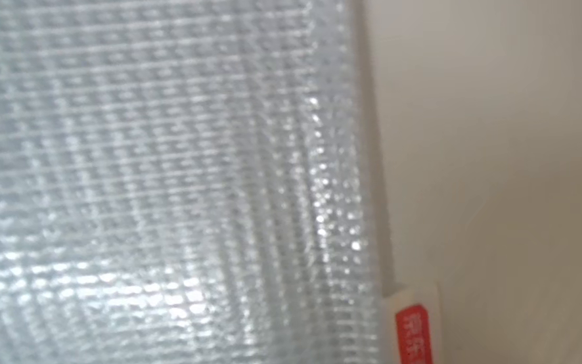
What's the camera's distance to the surface at [567, 153], in cm?
Answer:
roughly 7.4 cm
What is the distance between the camera and the surface at [203, 135], in cm?
Answer:
roughly 7.9 cm
distance from camera to the surface at [41, 278], in cm?
Answer:
roughly 8.7 cm
